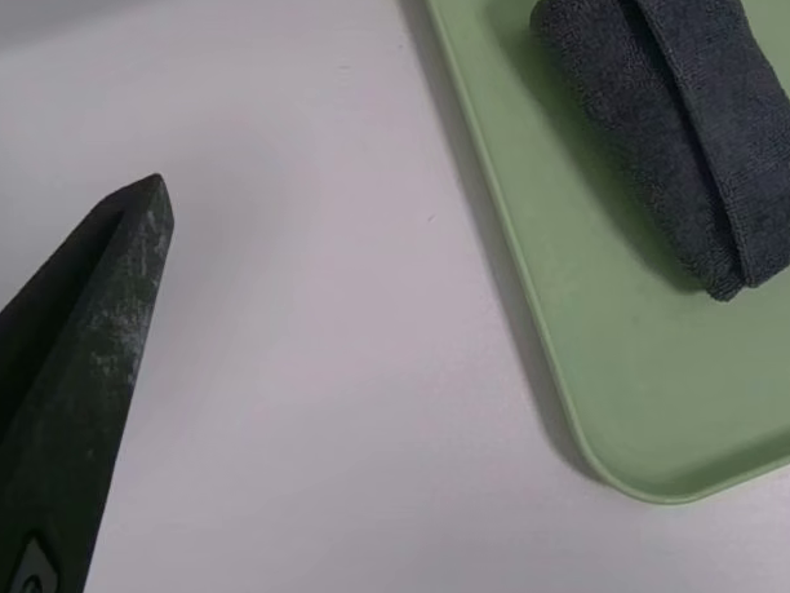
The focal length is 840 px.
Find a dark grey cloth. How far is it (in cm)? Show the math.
Location: (643, 27)
Endpoints: (620, 159), (768, 64)
Span in pixels = sqrt((768 - 620)^2 + (159 - 64)^2) = 176 px
True span: about 5.7 cm
Distance from the camera = focal length * true span / span in pixels = 840 * 5.7 / 176 = 27.2 cm
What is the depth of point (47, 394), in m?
0.080
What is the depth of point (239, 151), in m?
0.290
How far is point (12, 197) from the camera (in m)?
0.282
